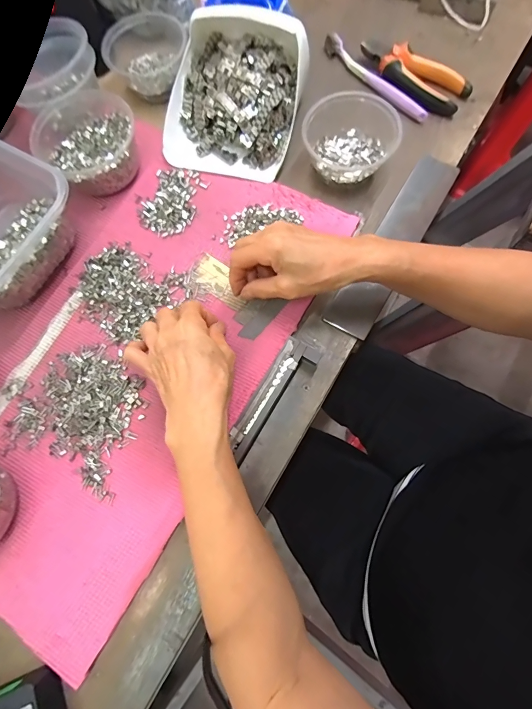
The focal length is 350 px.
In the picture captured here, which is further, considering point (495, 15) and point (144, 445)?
point (495, 15)

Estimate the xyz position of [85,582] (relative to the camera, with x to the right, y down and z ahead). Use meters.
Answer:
(-0.165, 0.209, 0.321)

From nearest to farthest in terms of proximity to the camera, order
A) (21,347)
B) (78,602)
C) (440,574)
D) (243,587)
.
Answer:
(243,587) → (440,574) → (78,602) → (21,347)

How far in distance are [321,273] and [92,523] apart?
316mm

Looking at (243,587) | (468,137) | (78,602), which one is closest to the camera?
(243,587)

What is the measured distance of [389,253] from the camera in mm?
306

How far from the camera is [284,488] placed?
20.88 inches

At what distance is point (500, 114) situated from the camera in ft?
3.45

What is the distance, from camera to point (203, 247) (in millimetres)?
406

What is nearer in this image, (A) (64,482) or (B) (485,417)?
(A) (64,482)

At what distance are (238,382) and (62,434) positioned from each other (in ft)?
0.61

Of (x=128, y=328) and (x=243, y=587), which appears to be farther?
(x=128, y=328)

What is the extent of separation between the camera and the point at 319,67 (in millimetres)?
501

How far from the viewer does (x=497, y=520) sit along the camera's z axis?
26.5 cm

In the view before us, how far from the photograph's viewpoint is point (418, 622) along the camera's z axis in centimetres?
26.0

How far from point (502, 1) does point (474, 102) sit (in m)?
0.18

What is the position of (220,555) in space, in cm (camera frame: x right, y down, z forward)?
(-3.3, 14.7, 25.8)

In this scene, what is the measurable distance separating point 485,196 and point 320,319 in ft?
2.06

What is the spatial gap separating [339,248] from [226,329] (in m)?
0.14

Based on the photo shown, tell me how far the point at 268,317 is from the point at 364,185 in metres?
0.20

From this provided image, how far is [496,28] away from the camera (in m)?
0.47

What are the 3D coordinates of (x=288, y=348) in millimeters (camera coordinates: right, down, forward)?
(23, -6, 348)

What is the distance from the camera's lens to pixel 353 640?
17.74 inches
